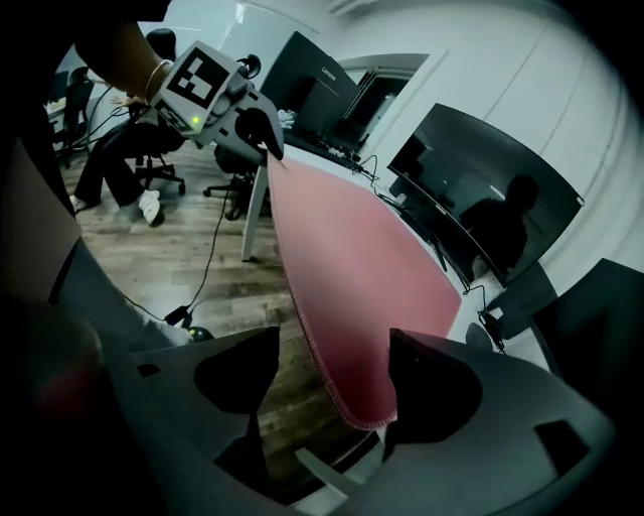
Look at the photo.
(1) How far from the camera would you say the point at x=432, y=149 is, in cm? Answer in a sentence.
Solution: The point at x=432, y=149 appears at a camera distance of 42.4 cm.
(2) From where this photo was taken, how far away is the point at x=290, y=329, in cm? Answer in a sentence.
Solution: In camera coordinates, the point at x=290, y=329 has a depth of 80.8 cm.
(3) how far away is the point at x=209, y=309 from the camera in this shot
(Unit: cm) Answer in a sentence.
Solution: The z-distance from the camera to the point at x=209, y=309 is 64.9 cm.
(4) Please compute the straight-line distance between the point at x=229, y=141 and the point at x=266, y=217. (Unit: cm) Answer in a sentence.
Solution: Between the point at x=229, y=141 and the point at x=266, y=217, the distance is 124.0 cm.
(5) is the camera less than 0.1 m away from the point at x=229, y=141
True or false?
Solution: False.
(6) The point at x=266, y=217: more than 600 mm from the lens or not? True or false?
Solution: True.
